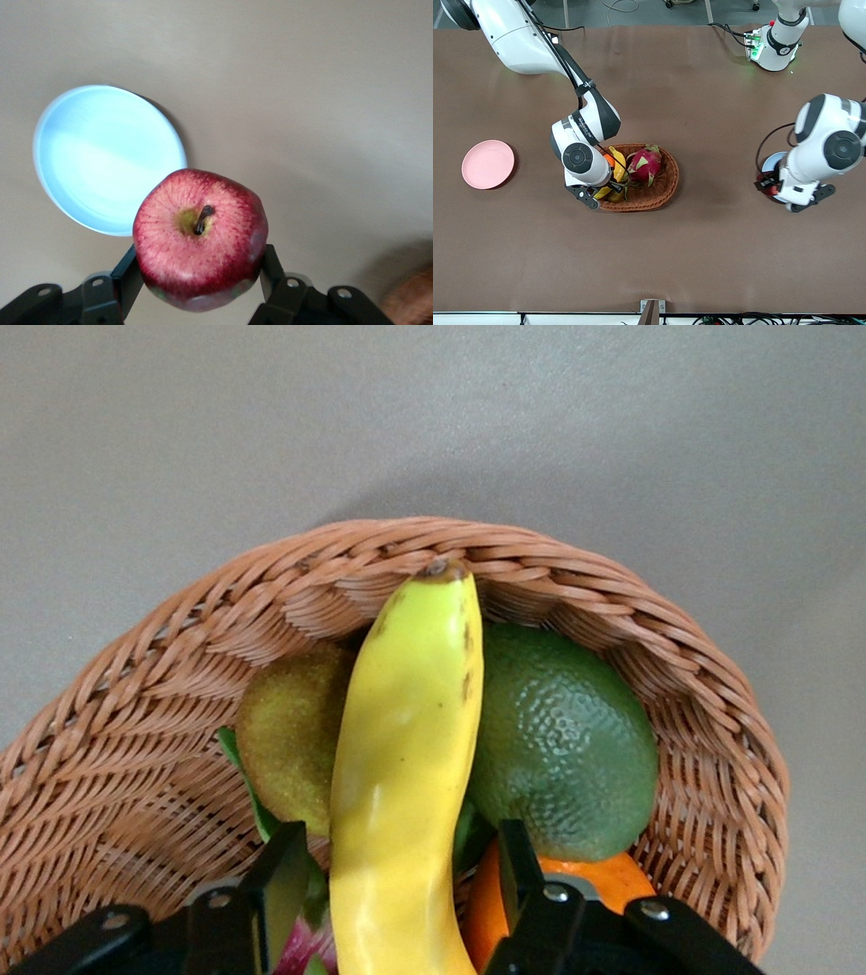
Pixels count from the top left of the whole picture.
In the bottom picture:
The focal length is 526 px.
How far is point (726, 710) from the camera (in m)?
0.15
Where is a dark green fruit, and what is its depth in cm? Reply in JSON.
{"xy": [562, 732], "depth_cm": 14.9}
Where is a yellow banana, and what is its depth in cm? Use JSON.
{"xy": [406, 773], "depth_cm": 13.1}
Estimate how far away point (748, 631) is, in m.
0.22
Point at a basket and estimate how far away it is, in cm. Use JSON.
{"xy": [163, 637], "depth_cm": 14.8}
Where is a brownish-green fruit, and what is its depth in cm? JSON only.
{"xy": [287, 732], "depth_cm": 16.0}
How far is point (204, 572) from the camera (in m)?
0.20
